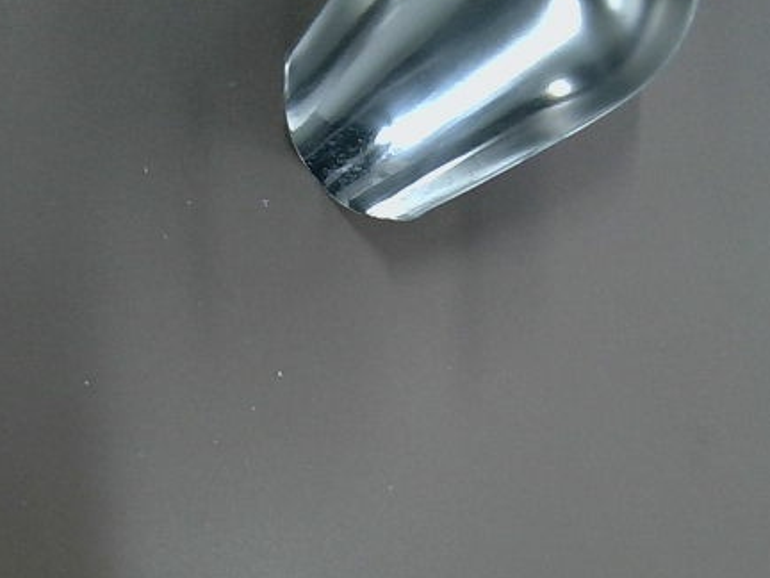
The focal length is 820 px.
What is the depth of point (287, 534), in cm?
31.9
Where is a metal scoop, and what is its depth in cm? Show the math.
Pixel: (487, 84)
Edge pixels: (284, 102), (624, 102)
Apparent size = 624 - 284 = 340 px
Real size ≈ 11.7 cm
Depth = focal length · real size / apparent size = 820 · 11.7 / 340 = 28.2 cm
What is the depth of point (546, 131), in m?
0.29
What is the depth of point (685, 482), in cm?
33.6
